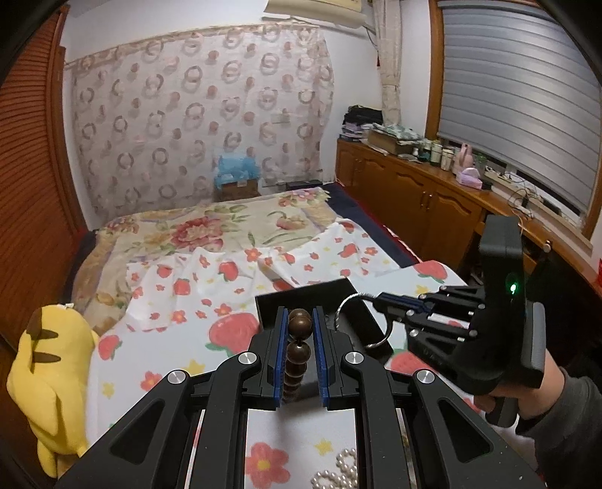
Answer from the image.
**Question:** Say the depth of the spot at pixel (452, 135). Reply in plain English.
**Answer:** It's roughly 1.4 m from the lens.

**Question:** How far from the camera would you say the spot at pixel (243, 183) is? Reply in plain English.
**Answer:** The depth is 1.7 m.

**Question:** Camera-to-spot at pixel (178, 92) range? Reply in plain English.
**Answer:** 1.3 m or so.

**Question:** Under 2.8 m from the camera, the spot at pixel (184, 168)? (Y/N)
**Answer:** Y

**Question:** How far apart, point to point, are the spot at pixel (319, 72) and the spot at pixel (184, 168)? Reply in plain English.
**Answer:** Around 1.4 m.

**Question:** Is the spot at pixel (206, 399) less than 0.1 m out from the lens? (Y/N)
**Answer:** Y

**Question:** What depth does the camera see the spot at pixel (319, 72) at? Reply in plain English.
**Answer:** The camera is 1.6 m from the spot at pixel (319, 72).

